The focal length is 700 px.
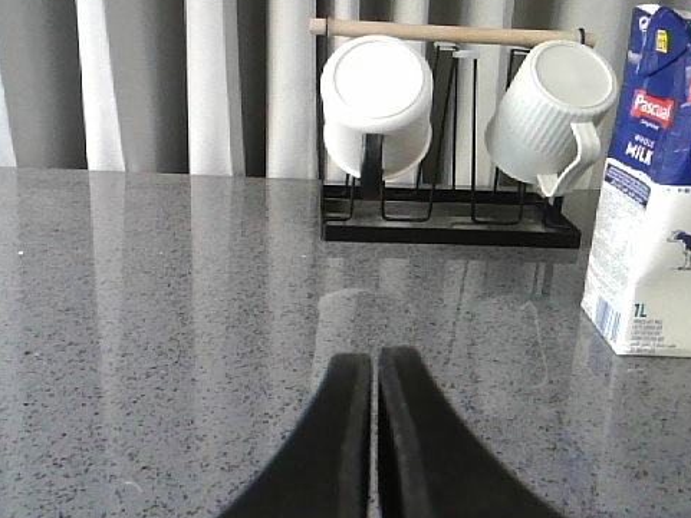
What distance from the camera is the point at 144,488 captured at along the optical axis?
313 millimetres

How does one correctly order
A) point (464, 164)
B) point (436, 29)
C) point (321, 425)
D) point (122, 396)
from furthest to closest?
point (464, 164) → point (436, 29) → point (122, 396) → point (321, 425)

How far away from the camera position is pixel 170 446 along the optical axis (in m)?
0.339

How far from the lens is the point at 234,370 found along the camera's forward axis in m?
0.402

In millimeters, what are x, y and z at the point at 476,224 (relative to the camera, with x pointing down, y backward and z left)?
(-32, -643, -121)

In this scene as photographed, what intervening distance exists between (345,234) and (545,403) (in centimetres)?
26.6

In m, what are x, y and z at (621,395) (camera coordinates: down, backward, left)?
(0.075, -0.387, -0.152)

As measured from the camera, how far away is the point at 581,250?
0.593 m

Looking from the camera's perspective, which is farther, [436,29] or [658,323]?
[436,29]

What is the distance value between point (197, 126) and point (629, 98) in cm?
47.8

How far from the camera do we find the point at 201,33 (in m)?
0.724

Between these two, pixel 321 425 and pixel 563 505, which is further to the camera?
pixel 563 505

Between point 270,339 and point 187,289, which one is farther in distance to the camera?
point 187,289

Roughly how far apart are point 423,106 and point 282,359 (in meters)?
0.226

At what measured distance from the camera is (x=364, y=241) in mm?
600

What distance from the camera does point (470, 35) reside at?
594 millimetres

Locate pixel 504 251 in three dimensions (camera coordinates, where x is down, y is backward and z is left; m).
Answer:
(-0.006, -0.586, -0.134)

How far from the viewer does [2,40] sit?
2.376ft

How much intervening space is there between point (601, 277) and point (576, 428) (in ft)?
0.436

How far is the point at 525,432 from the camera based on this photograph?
354 mm

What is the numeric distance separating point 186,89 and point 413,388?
74.6 cm

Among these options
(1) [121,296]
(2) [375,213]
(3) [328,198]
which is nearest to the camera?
(1) [121,296]

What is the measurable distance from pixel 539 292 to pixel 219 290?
231mm
